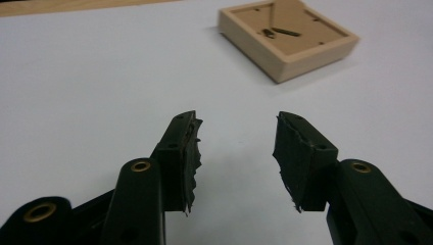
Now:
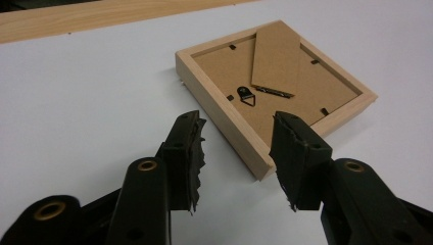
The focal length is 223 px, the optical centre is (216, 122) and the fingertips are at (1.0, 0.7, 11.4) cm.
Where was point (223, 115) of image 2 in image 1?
[254, 42]
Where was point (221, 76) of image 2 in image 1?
[251, 23]
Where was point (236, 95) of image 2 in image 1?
[262, 32]
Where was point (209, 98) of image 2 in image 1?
[244, 33]
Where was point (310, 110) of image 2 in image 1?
[312, 42]
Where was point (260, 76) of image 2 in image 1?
[278, 23]
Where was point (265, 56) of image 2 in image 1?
[280, 13]
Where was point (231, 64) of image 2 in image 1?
[257, 18]
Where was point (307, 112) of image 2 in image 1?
[309, 43]
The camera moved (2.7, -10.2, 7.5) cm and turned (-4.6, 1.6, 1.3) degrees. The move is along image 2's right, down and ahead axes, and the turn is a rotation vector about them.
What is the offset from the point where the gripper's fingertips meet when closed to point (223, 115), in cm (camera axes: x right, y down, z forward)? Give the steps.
Match in image 1: (254, 42)
Lens distortion: small
Corrected for the turn = (254, 42) rotated by (4.6, -1.6, -1.3) degrees = (247, 21)
Parallax in y = 21 - 115 = -94 px
Pixels from centre = 21 - 122 = -101 px
Depth = (focal length × move down - pixels from centre × move ahead) / parallax = (223 × (-10.2) - (-101) × 7.5) / (-94) = (-2274.6 - (-757.5)) / (-94) = -1517.1 / (-94) = 16.1 cm
Right of the camera = (x - centre x) × depth / focal length = (223 - 216) × 16.1 / 223 = 0.5 cm
Down from the camera = (y - centre y) × depth / focal length = (115 - 122) × 16.1 / 223 = -0.5 cm
From the fingertips = (right, down, depth) - fingertips = (0.5, -0.5, 16.1) - (1.0, 0.7, 11.4) = (-0.5, -1.2, 4.7) cm
Would the fingertips close on that exact spot? no
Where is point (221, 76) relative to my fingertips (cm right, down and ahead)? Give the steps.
Match in image 1: (251, 23)
Lens distortion: small
Corrected for the turn = (251, 23) rotated by (4.6, -1.6, -1.3) degrees = (243, 0)
Parallax in y = 0 - 76 = -76 px
Pixels from centre = 0 - 122 = -122 px
Depth = (focal length × move down - pixels from centre × move ahead) / parallax = (223 × (-10.2) - (-122) × 7.5) / (-76) = (-2274.6 - (-915)) / (-76) = -1359.6 / (-76) = 17.9 cm
Right of the camera = (x - centre x) × depth / focal length = (221 - 216) × 17.9 / 223 = 0.4 cm
Down from the camera = (y - centre y) × depth / focal length = (76 - 122) × 17.9 / 223 = -3.7 cm
From the fingertips = (right, down, depth) - fingertips = (0.4, -3.7, 17.9) - (1.0, 0.7, 11.4) = (-0.6, -4.4, 6.5) cm
Would the fingertips close on that exact spot? no
